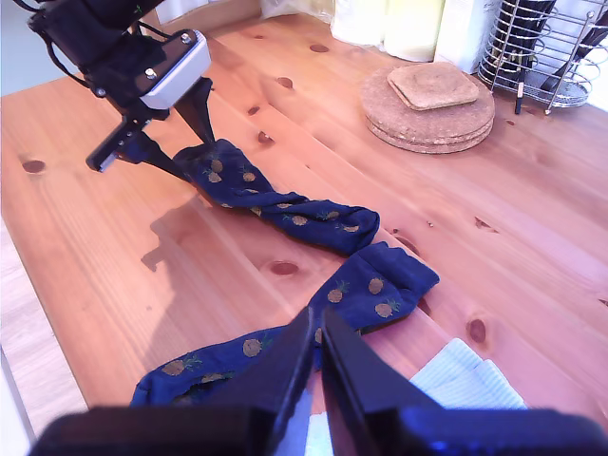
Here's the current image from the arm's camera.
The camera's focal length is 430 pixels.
**Is the knotty wooden tabletop at pixel (x=115, y=257) less than 79 cm away from where the picture was taken?**
yes

